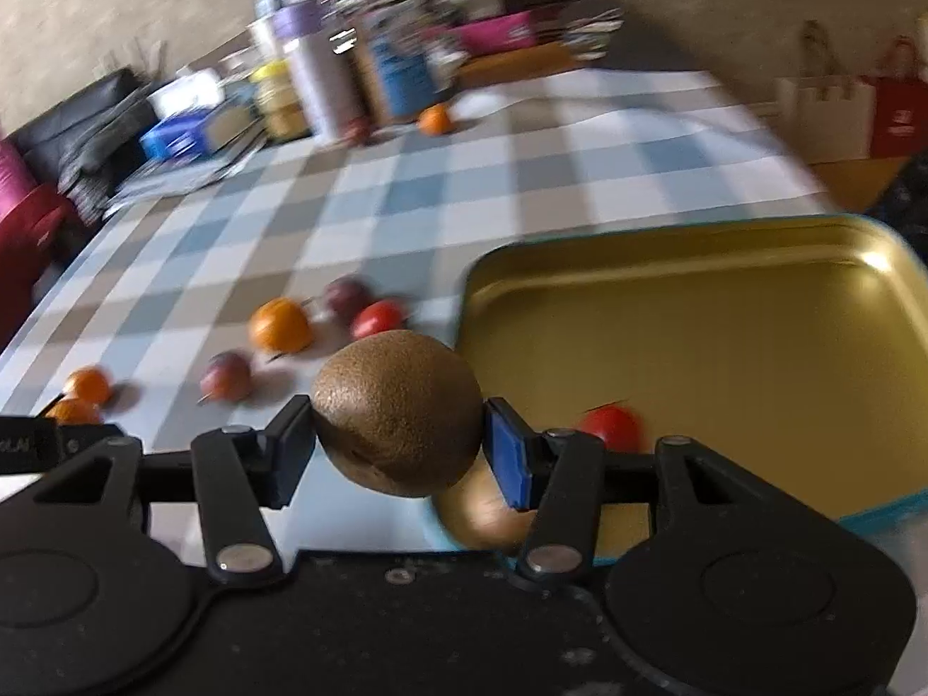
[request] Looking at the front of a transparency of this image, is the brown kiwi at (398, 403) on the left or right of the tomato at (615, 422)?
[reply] left
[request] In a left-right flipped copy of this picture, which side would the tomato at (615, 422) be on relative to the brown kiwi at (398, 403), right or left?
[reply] left
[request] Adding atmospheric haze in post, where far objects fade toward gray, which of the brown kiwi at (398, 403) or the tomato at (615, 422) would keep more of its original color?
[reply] the brown kiwi
